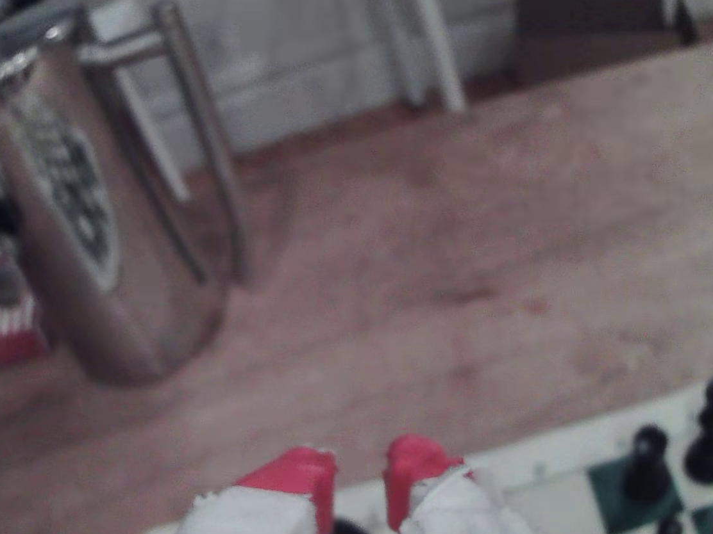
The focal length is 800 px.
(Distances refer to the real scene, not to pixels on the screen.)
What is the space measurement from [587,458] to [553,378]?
5.0 cm

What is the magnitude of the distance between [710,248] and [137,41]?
0.322m

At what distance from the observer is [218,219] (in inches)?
21.02

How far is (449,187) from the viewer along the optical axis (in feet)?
1.623

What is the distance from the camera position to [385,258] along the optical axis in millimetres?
459

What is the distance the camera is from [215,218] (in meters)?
0.536

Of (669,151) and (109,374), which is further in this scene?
(669,151)

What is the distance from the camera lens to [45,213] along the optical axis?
14.17 inches

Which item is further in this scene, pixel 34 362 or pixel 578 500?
pixel 34 362

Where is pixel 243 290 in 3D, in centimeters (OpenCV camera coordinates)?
(-6.7, 1.4, 46.9)

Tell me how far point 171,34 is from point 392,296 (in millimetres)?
184

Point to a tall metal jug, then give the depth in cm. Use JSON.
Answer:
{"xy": [93, 203], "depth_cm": 37.1}

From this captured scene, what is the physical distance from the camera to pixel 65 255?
375mm

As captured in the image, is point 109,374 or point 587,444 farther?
point 109,374

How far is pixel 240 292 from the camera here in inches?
18.52

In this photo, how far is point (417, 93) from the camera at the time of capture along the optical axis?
1.430 metres

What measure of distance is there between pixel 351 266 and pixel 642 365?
7.21 inches

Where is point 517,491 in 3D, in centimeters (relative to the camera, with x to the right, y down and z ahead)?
(7.0, 9.6, 32.3)
